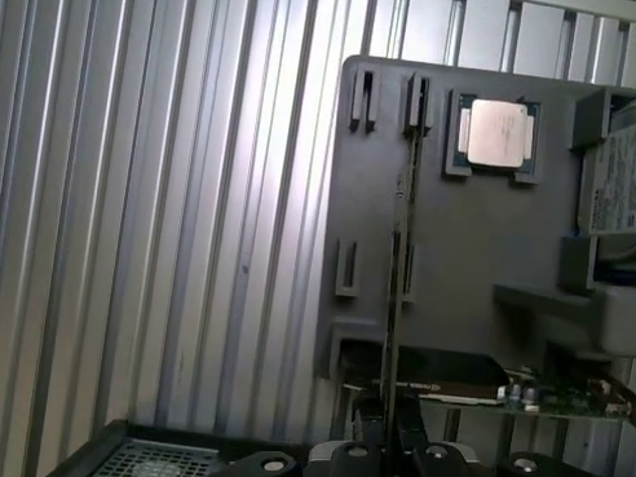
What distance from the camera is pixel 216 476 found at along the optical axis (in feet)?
0.31

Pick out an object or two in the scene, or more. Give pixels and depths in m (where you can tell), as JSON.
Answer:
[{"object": "green card", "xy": [539, 397], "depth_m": 0.271}, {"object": "grey tray", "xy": [475, 269], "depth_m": 0.336}, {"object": "CPU", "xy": [500, 135], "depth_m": 0.326}, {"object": "ram", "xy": [397, 281]}]

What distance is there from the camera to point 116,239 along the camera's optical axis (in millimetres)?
340

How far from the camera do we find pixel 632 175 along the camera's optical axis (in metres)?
0.27

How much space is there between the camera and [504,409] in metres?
0.27

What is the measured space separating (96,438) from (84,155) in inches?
7.05

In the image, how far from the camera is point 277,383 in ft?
1.11

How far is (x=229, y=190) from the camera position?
0.34m

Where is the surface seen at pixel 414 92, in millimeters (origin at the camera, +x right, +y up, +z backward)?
(60, 90, -315)

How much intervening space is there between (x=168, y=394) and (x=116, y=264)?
9.3cm

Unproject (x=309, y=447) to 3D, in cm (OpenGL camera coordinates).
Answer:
(-0.5, -14.1, -33.6)

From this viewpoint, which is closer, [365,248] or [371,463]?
[371,463]

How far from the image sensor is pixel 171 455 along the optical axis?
0.32 metres

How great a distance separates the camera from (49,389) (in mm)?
336

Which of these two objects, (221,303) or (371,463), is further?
(221,303)

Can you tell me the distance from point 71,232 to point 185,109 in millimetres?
110

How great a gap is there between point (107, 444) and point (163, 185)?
6.44 inches

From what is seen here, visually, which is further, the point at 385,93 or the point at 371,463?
the point at 385,93
